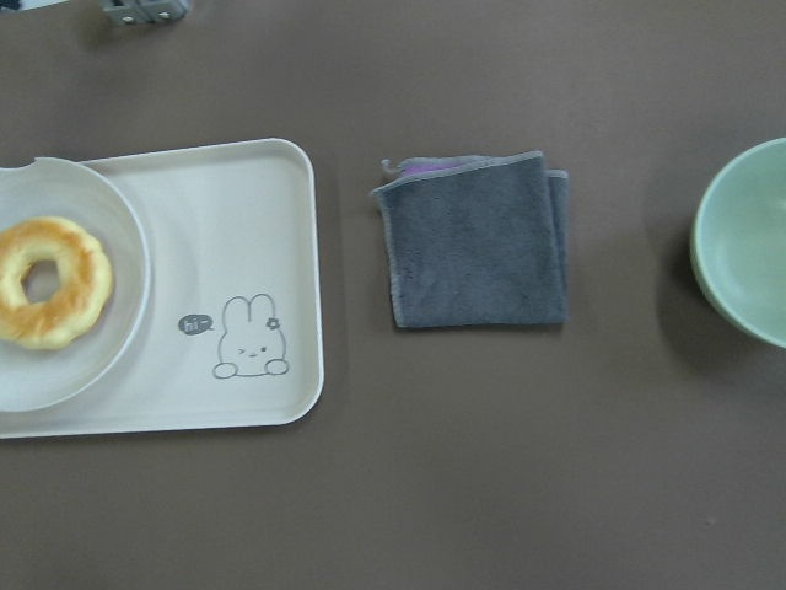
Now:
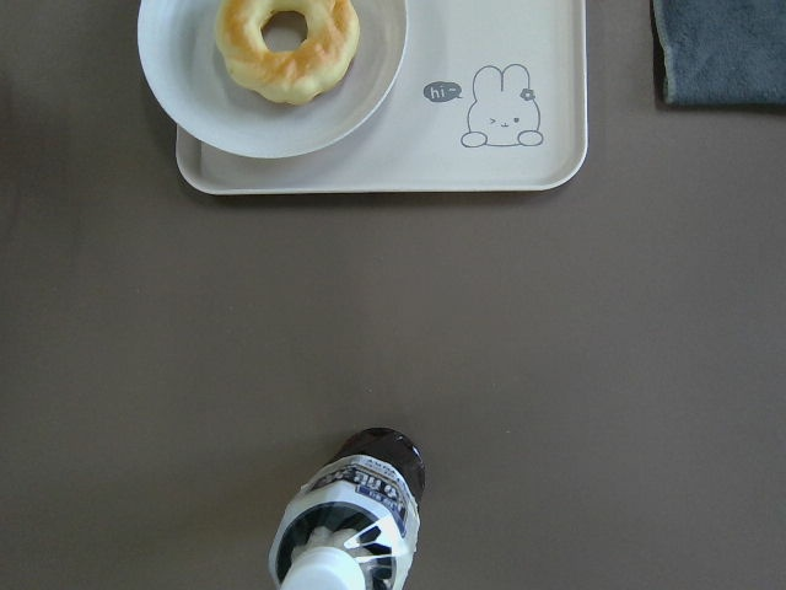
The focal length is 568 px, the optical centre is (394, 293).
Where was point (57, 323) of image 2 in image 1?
out of view
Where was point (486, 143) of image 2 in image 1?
[237, 373]
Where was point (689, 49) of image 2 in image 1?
[415, 275]
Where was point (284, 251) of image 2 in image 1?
[54, 489]
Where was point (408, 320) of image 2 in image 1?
[167, 556]
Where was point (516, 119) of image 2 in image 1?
[263, 349]
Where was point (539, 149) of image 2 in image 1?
[285, 378]
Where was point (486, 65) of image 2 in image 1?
[235, 296]
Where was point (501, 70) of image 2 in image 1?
[249, 301]
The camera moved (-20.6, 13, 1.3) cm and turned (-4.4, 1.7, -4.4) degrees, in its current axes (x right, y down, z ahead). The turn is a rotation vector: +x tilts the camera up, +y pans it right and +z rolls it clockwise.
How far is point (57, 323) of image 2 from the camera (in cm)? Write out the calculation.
Same point in image 1: out of view, so can't triangulate
Estimated depth ≈ 44.5 cm
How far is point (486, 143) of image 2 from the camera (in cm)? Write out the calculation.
Same point in image 1: (237, 373)
Lens distortion: small
With the camera's turn undone = (237, 373) rotated by (4.4, -1.7, 4.4) degrees = (216, 317)
Parallax in x = 216 − 486 = -270 px
Pixels from centre = 216 − 394 = -178 px
Depth = (focal length × move right − pixels from centre × move ahead) ÷ parallax = (568 × (-20.6) − (-178) × 1.3) ÷ (-270) = (-11700.8 − (-231.4)) ÷ (-270) = -11469.4 ÷ (-270) = 42.5 cm
